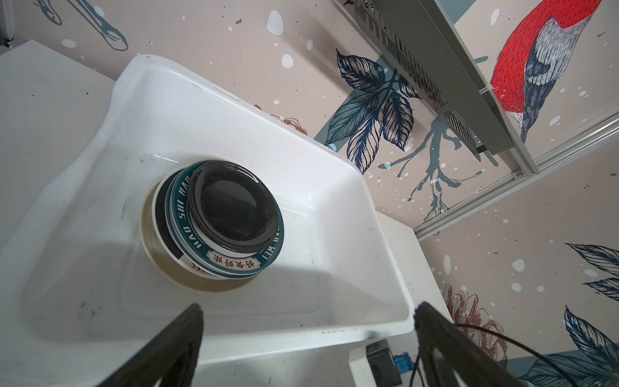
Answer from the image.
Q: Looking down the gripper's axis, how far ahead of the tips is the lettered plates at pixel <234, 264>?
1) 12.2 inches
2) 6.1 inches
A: 2
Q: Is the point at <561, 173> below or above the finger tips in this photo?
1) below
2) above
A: 2
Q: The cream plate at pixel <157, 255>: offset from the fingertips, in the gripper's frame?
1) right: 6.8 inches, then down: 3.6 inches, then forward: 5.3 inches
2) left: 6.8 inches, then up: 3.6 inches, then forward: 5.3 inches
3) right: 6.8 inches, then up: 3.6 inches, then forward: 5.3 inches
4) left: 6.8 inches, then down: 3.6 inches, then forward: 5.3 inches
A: 4
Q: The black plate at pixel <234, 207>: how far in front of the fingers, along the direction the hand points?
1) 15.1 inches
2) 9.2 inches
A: 2
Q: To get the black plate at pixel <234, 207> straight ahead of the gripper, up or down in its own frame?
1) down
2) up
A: 1
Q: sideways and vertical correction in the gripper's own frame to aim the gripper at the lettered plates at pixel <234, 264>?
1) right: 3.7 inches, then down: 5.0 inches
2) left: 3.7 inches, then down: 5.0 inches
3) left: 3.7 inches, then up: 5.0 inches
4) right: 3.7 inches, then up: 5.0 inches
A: 2
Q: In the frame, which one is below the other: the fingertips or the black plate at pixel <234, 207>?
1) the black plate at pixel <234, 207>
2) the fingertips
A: 2
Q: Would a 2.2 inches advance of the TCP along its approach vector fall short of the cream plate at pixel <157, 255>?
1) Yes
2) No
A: 1
